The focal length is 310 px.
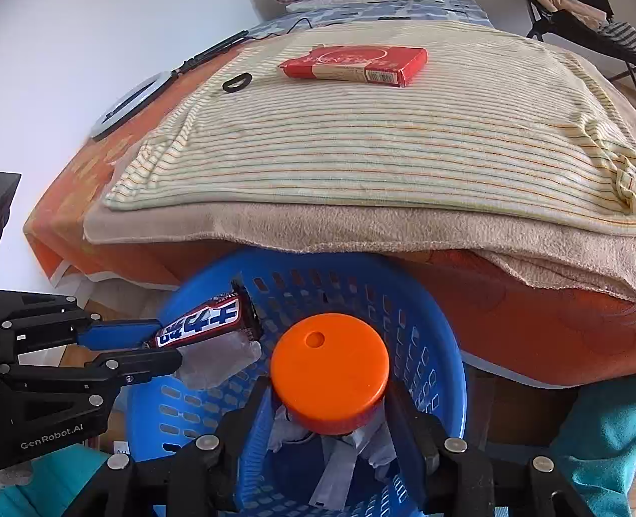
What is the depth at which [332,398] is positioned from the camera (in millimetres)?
100

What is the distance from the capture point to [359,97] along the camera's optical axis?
0.25 metres

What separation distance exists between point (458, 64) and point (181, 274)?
0.41 metres

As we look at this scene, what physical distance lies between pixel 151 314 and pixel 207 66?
0.59 m

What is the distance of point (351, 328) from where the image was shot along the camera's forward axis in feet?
0.39

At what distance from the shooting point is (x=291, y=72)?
0.984ft

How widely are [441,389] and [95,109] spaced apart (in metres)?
1.01

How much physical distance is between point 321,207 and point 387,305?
10.2 cm

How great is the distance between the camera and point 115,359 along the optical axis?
0.13 metres

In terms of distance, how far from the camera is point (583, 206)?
138mm

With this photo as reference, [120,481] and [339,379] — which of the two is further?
[339,379]

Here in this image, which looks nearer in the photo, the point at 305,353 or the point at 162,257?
the point at 305,353

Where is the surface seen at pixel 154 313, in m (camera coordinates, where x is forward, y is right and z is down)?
(0.606, -0.361, 0.110)

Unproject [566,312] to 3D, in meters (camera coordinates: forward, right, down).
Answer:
(0.154, 0.166, 0.029)

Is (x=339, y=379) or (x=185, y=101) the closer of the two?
(x=339, y=379)

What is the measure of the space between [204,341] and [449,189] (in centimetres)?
16.4

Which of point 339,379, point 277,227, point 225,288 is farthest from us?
point 225,288

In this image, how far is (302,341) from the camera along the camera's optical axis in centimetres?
11.6

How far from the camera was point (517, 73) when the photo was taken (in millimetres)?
250

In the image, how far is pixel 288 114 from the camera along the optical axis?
0.26 meters

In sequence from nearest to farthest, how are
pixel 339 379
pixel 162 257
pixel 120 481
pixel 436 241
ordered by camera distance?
1. pixel 120 481
2. pixel 339 379
3. pixel 436 241
4. pixel 162 257

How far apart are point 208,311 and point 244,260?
90 millimetres

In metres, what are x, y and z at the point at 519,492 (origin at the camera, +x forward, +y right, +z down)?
(0.048, 0.051, 0.056)
